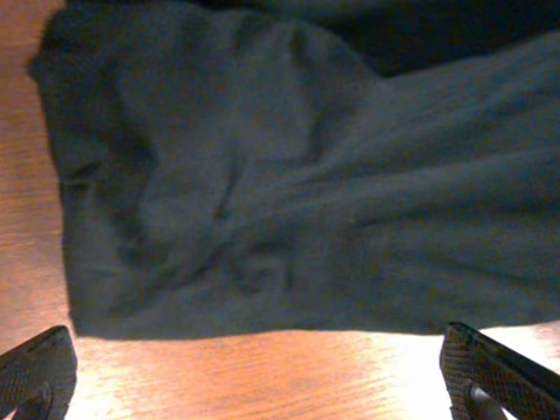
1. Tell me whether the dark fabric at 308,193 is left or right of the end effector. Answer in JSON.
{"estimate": "right"}
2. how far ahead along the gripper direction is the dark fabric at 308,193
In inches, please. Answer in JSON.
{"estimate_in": 5.3}
